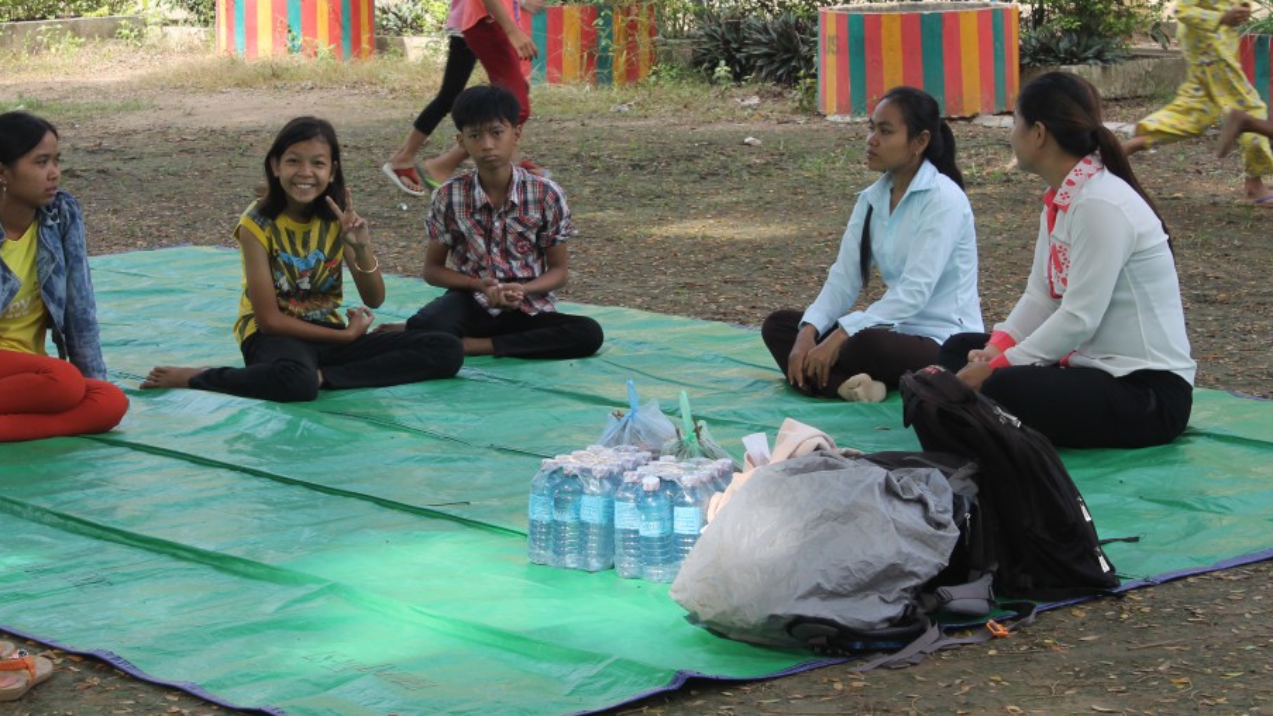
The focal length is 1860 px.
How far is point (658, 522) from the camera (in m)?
3.92
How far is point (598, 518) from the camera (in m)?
3.97
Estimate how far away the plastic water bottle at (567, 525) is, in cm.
399.6
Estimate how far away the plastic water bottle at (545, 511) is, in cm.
403.9
